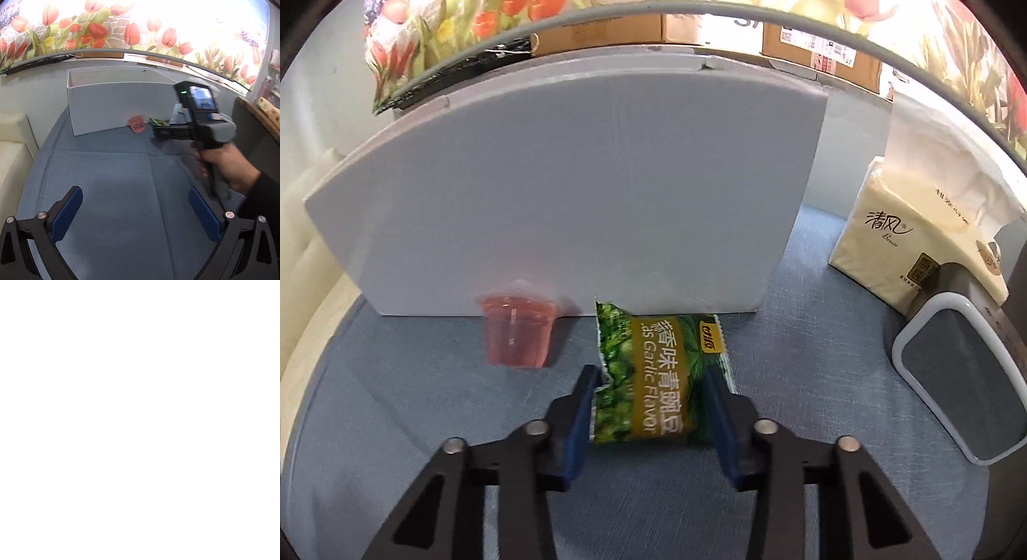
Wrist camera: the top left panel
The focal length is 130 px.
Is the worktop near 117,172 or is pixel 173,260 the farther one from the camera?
The worktop near 117,172.
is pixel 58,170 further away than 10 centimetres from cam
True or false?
True.
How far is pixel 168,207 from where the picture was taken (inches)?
Roughly 7.7 inches.
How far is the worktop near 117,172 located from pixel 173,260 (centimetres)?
Roughly 18.0 centimetres.
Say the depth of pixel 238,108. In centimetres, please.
Roughly 66.4 centimetres.
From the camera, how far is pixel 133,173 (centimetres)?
Roughly 23.7 centimetres.
